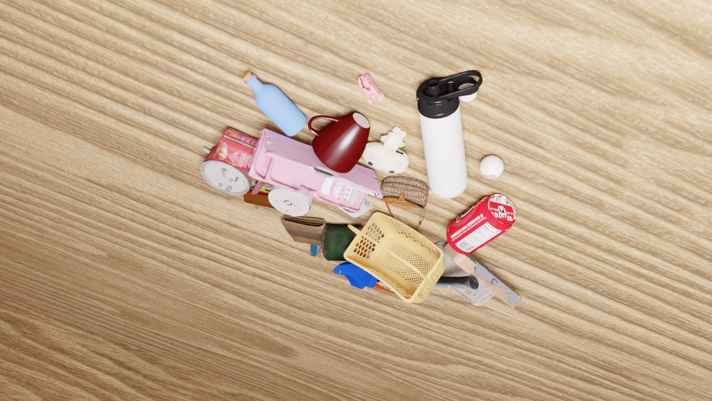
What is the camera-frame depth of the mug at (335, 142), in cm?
88.0
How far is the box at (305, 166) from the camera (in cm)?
91.1
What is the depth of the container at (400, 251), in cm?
104.0
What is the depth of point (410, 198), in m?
1.027
